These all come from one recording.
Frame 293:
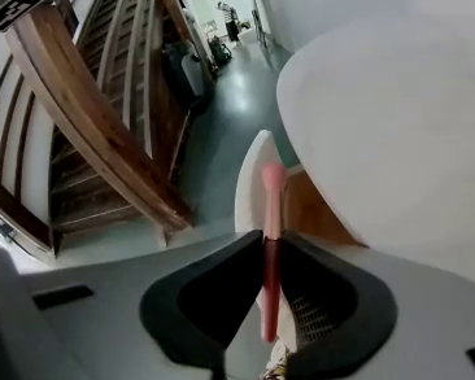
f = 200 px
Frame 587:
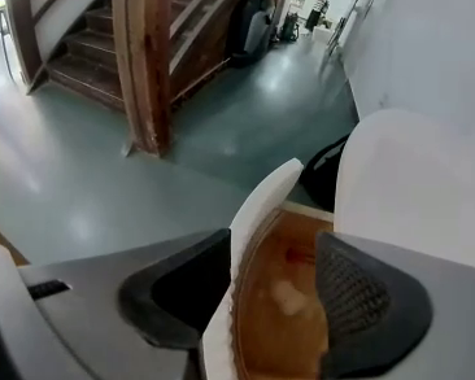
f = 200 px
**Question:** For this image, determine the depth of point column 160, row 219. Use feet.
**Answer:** Approx. 3.1 feet.

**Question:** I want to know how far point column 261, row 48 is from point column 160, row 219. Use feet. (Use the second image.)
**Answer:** Approx. 7.3 feet.

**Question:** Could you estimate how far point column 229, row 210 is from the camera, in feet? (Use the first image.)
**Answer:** Approx. 3.9 feet.

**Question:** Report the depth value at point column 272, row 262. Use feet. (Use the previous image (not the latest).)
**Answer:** Approx. 0.4 feet.

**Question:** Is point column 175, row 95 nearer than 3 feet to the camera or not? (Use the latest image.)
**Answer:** Nope.

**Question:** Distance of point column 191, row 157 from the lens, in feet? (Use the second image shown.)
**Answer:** Approx. 3.8 feet.

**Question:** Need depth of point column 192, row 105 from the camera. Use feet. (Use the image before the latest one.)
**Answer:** Approx. 6.6 feet.

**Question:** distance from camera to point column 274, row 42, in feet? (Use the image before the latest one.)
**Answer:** Approx. 10.2 feet.

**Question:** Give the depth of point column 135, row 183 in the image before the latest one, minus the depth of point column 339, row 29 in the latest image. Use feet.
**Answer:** -5.4 feet.

